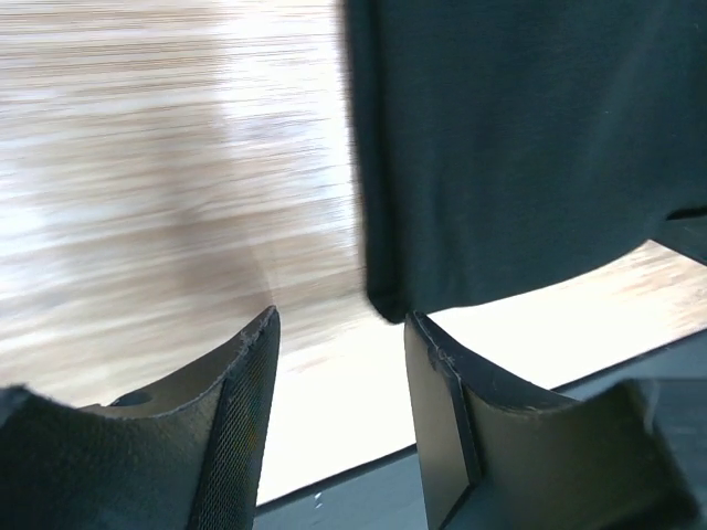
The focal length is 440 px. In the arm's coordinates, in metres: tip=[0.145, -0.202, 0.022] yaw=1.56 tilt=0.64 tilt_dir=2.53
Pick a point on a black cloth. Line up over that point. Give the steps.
Black cloth: at (531, 131)
Going straight down, the gripper lands at: (331, 304)
Offset right in the image: about 0.079 m
Offset up in the image: about 0.061 m
Image right, in the arm's axes = (cos(yaw), sin(yaw)) = (cos(1.56), sin(1.56)) = (0.011, 1.000)
Image up, in the arm's axes = (-sin(yaw), cos(yaw)) = (-1.000, 0.011)
Move = offset right * image right + offset up * image up = 0.079 * (0.011, 1.000) + 0.061 * (-1.000, 0.011) = (-0.060, 0.080) m
Target = tip + move = (0.145, -0.202) + (-0.060, 0.080) = (0.085, -0.122) m
Distance to move = sqrt((-0.060)^2 + 0.080^2) = 0.100 m
Lined up before the move (within 0.02 m)? 0.100 >= 0.02, so no
